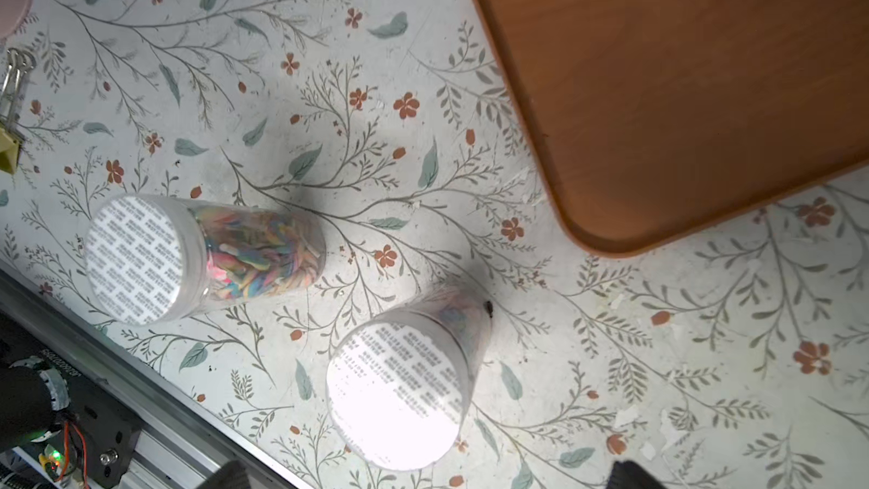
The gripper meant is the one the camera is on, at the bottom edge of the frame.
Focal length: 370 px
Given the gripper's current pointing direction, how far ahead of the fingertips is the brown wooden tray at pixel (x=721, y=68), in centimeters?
The brown wooden tray at pixel (x=721, y=68) is 16.6cm ahead.
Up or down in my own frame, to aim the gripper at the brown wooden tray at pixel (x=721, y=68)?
In gripper coordinates, the vertical direction toward the brown wooden tray at pixel (x=721, y=68) is up.
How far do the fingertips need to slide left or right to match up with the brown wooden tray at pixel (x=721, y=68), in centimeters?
15.6cm right to line up with the brown wooden tray at pixel (x=721, y=68).
